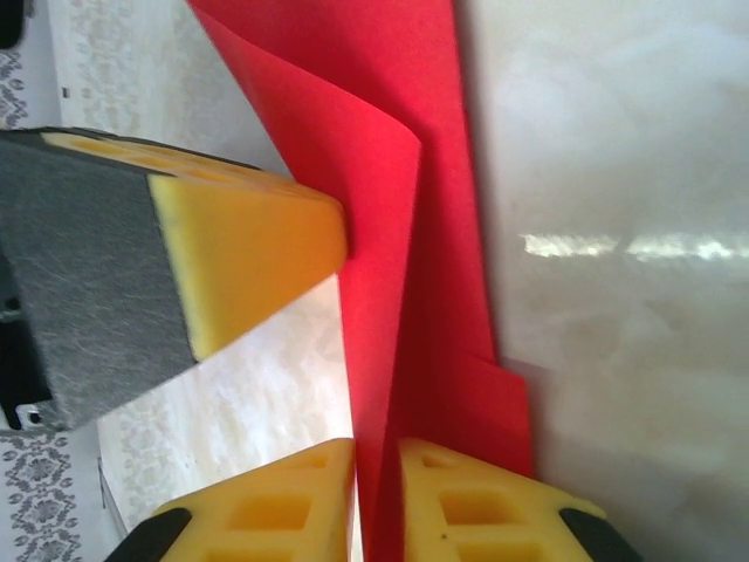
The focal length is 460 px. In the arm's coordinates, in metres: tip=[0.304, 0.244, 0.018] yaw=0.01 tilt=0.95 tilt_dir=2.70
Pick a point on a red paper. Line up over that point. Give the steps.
Red paper: at (352, 84)
Spot straight below the gripper: (378, 459)
Error right in the picture ≈ -0.009 m
Error up in the picture ≈ 0.076 m
Picture right, in the arm's axes = (cos(yaw), sin(yaw)) = (cos(0.01), sin(0.01)) = (1.000, 0.010)
Picture up, in the arm's axes = (-sin(yaw), cos(yaw)) = (-0.010, 1.000)
Move = error right · picture right + error up · picture up = -0.009 · (1.000, 0.010) + 0.076 · (-0.010, 1.000) = (-0.010, 0.076) m
New position = tip + move = (0.304, 0.244) + (-0.010, 0.076) = (0.294, 0.320) m
Distance to move = √((-0.010)² + 0.076²) = 0.077 m
Lined up before moving (within 0.02 m)? 0.077 ≥ 0.02, so no
